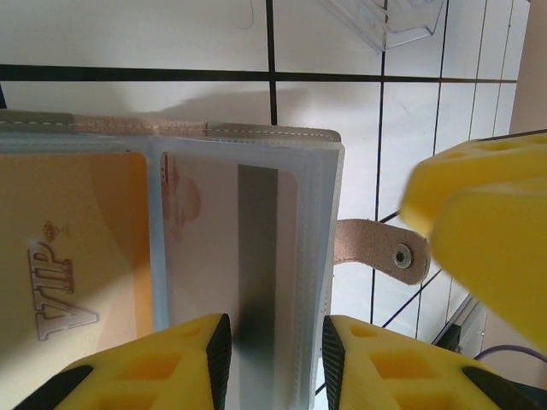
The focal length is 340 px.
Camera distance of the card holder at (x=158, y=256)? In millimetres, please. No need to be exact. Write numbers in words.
One hundred fifteen millimetres.
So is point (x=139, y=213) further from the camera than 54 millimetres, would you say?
Yes.
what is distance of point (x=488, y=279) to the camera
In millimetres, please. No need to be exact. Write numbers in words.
Sixty millimetres.
